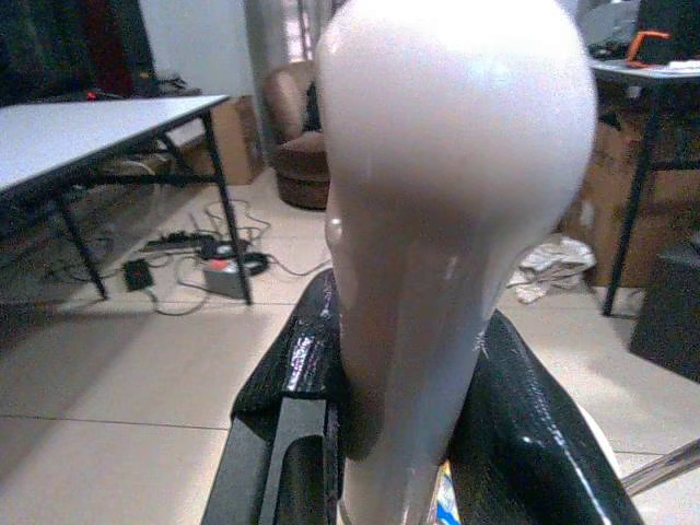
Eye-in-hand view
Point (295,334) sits 7.0 cm from the camera.
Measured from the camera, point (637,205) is 109.4 cm away.
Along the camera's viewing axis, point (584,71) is 6.1 cm out.
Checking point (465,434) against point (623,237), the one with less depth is point (465,434).
